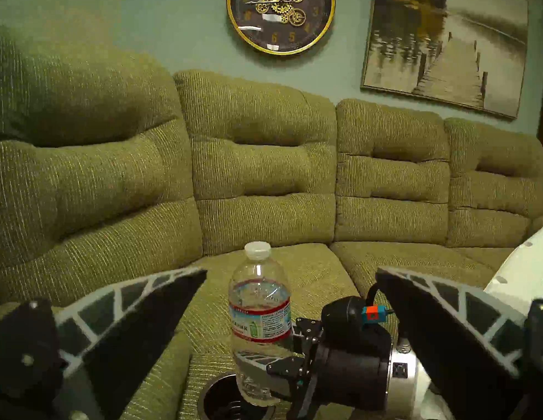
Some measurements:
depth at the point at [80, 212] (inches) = 22.3
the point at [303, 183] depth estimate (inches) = 44.7
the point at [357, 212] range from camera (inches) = 47.3
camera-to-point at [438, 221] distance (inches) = 48.1
